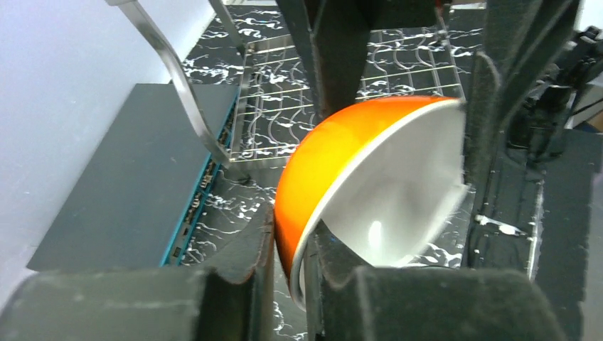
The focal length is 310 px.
**I want to know how far the spot at pixel (210, 99) is from the camera. In cm, please. Number only.**
63.2

**What's the distance to the spot at pixel (30, 232) from the camera position, in cm? Number only.**
59.5

**how far apart the spot at pixel (62, 55) and the spot at pixel (62, 103)
In cm, please. Number only.**
9.1

**I want to know how far the spot at pixel (495, 18) is from the camera. In cm, please. Number only.**
9.7

**how far behind the spot at pixel (162, 185), depth-wise, is the spot at pixel (113, 133), in cm? Number only.**
10.4

**Please report the distance between the lens and the spot at pixel (62, 103). In cm, please. Number only.**
60.2

**How far into the scene is the spot at pixel (62, 55), counting from the camera, in cm? Number only.**
58.6

